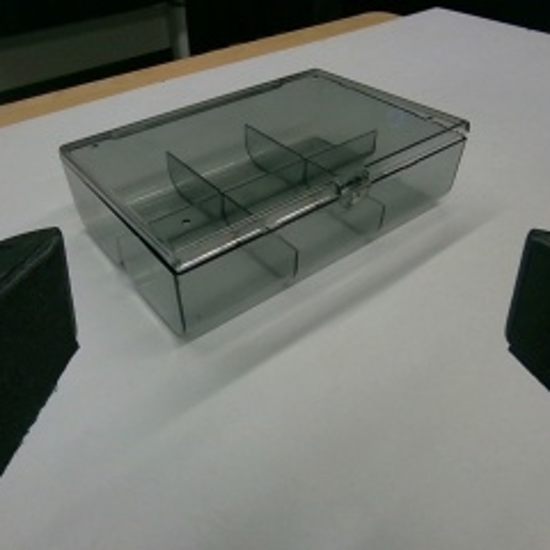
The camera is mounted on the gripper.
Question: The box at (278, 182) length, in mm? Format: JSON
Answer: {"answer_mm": 202}

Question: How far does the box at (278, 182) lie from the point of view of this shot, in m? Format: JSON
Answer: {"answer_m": 0.306}

